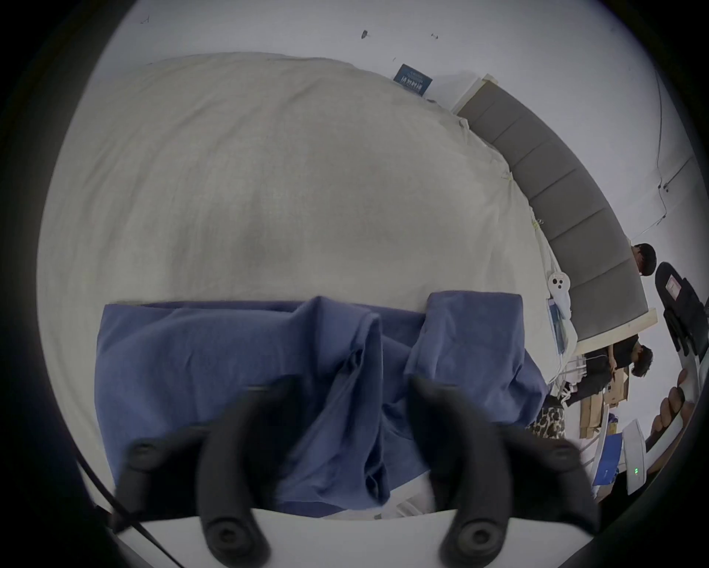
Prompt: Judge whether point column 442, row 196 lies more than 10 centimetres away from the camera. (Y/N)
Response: Y

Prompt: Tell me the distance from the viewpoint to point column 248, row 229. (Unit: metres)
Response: 0.160

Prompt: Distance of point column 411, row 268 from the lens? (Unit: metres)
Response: 0.219

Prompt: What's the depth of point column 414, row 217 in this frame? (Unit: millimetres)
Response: 252

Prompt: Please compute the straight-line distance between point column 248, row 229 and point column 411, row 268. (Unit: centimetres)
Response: 16.5

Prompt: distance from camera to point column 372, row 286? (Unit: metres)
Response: 0.192

